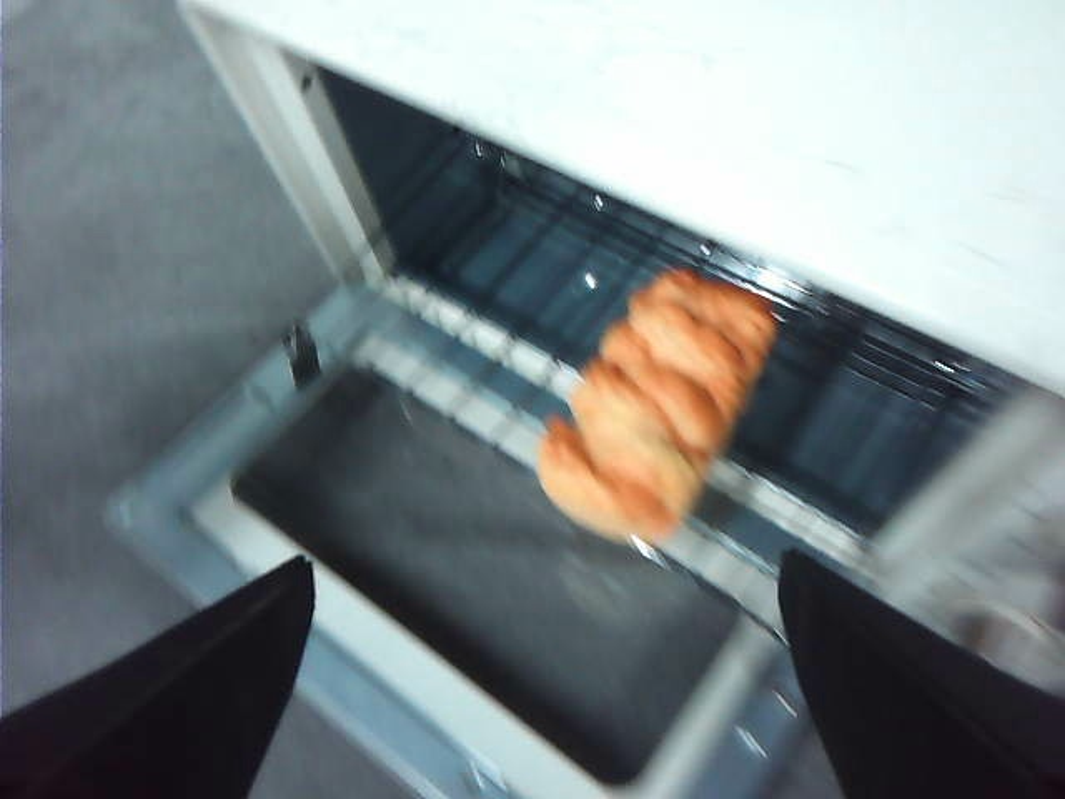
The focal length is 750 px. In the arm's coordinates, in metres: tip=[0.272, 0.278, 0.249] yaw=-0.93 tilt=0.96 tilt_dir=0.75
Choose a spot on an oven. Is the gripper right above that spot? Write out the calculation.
Oven: at (508, 653)
Where the gripper would land: (623, 764)
Offset right in the picture ≈ -0.048 m
Offset up in the picture ≈ 0.043 m
Picture right, in the arm's axes = (cos(yaw), sin(yaw)) = (cos(-0.93), sin(-0.93)) = (0.598, -0.802)
Picture up, in the arm's axes = (-sin(yaw), cos(yaw)) = (0.802, 0.598)
Move = offset right * picture right + offset up * picture up = -0.048 * (0.598, -0.802) + 0.043 * (0.802, 0.598) = (0.006, 0.064) m
Target = tip + move = (0.272, 0.278) + (0.006, 0.064) = (0.278, 0.342) m
Distance to move = sqrt(0.006^2 + 0.064^2) = 0.064 m
Lined up (within 0.02 m)? 0.064 >= 0.02, so no
